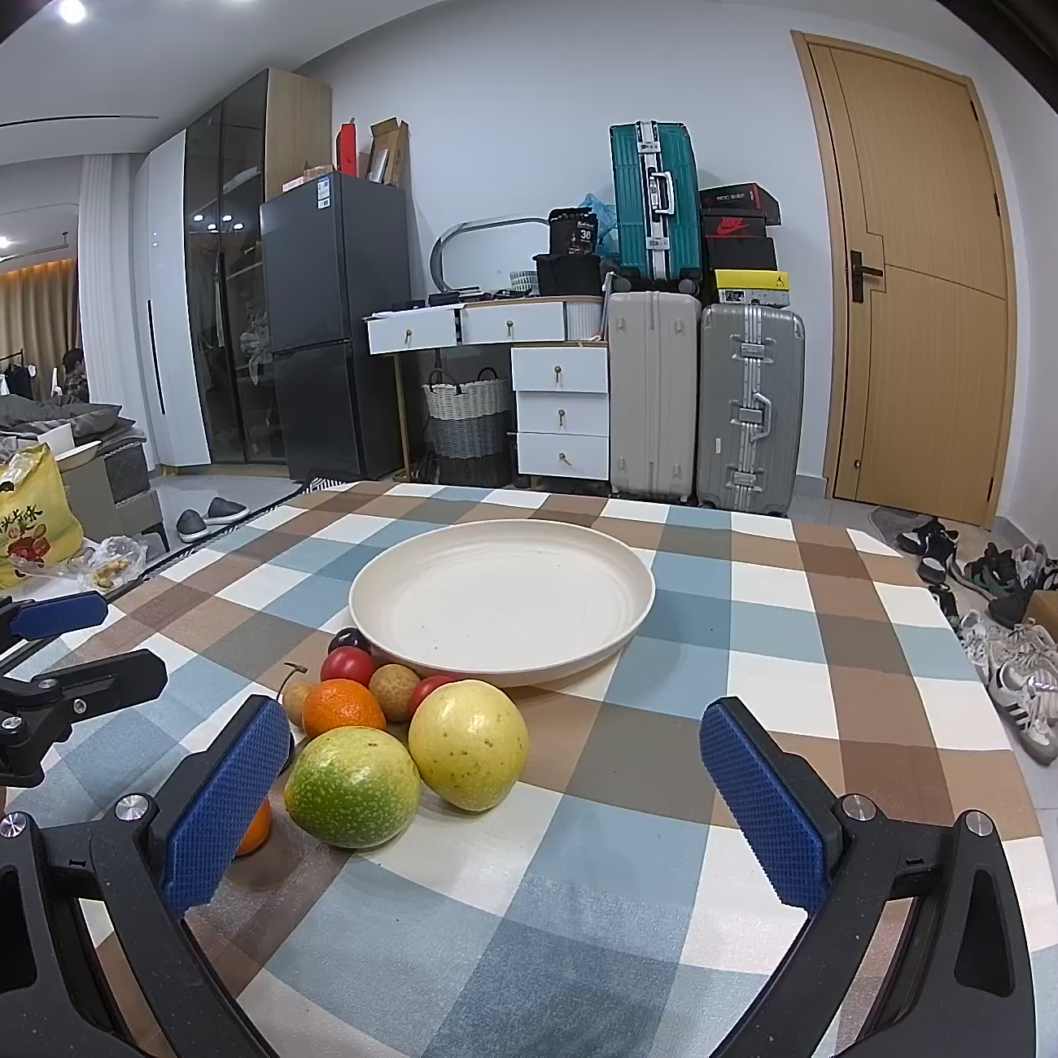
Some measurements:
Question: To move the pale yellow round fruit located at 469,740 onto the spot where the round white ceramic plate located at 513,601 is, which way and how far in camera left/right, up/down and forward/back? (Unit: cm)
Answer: right by 2.4 centimetres, up by 4.2 centimetres, forward by 18.7 centimetres

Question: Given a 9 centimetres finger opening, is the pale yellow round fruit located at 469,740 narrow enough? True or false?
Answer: true

